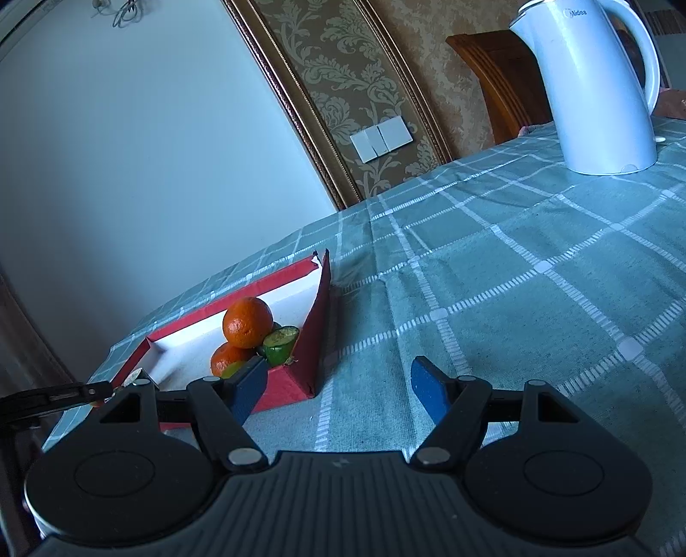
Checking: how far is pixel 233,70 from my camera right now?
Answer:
Approximately 77.6 centimeters
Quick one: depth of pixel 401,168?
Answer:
Approximately 91.0 centimeters
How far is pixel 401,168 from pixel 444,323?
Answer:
Approximately 79.9 centimeters
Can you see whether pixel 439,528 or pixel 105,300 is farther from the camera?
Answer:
Pixel 105,300
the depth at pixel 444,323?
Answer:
Approximately 22.0 centimeters
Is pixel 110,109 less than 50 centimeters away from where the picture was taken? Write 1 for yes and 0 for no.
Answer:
0
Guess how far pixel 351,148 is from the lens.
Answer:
Approximately 86.2 centimeters
